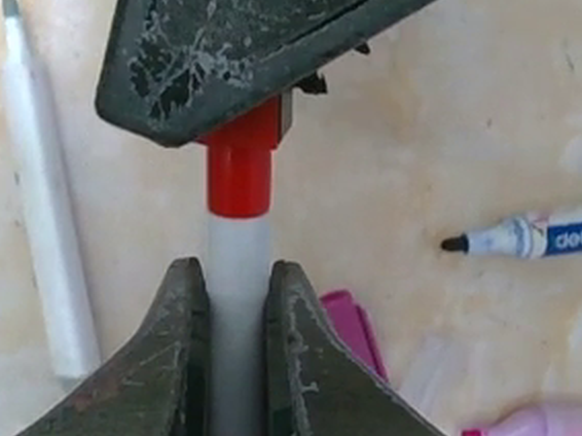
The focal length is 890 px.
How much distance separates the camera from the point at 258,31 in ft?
0.335

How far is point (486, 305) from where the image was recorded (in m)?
0.287

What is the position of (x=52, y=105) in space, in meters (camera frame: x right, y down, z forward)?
(-0.067, -0.032, 0.246)

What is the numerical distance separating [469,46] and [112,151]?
0.114 meters

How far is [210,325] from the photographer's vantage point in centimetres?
11.5

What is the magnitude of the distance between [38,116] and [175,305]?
135mm

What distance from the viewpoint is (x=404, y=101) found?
0.893 feet

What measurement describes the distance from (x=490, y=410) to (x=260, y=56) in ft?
0.710

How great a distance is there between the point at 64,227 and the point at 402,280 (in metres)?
0.104

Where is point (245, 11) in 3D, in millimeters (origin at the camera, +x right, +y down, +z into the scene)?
(-5, -24, 101)

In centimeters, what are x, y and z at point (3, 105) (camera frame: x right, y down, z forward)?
(-7.9, -3.1, 24.2)

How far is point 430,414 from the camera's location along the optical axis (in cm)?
28.6

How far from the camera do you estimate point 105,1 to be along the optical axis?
0.809 ft

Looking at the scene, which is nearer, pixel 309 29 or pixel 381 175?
pixel 309 29

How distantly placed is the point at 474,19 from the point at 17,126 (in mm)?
141

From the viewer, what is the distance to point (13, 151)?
24.4 cm

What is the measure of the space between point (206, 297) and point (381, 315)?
15.5 cm

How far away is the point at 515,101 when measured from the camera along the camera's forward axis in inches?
11.09

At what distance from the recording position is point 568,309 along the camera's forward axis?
0.968ft
